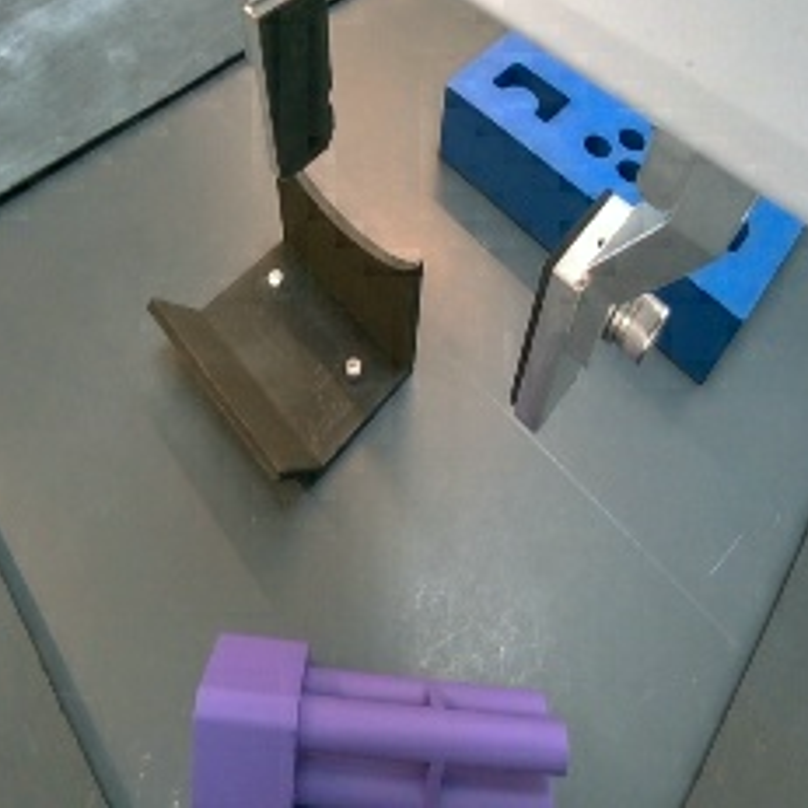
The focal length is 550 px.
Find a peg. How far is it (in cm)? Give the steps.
Pixel: (365, 736)
Edges: (194, 720), (557, 720)
Apparent span = 557 - 194 = 363 px
Real span ≈ 14.6 cm
Distance = focal length × real span / apparent span = 550 × 14.6 / 363 = 22.1 cm
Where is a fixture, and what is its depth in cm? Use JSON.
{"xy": [299, 344], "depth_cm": 34.3}
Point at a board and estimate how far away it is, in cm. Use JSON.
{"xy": [536, 141], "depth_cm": 37.0}
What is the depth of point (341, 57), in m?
0.495
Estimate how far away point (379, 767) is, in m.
0.234
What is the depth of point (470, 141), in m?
0.404
